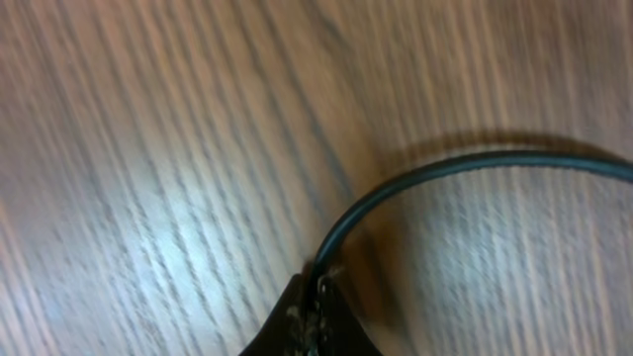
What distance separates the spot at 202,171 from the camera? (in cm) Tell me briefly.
Roughly 9.5 cm.
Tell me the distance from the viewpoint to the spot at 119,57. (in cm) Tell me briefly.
I'd estimate 9.2 cm.
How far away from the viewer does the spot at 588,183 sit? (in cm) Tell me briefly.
I'd say 8.4 cm.
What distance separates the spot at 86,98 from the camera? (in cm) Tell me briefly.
I'd say 9.5 cm.
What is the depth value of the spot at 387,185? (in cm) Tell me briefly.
Looks like 8.9 cm.
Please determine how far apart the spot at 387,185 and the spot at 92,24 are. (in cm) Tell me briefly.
roughly 9.6 cm
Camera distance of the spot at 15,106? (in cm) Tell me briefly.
That's 9.8 cm.
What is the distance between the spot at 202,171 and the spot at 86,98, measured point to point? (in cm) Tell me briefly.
That's roughly 4.2 cm.
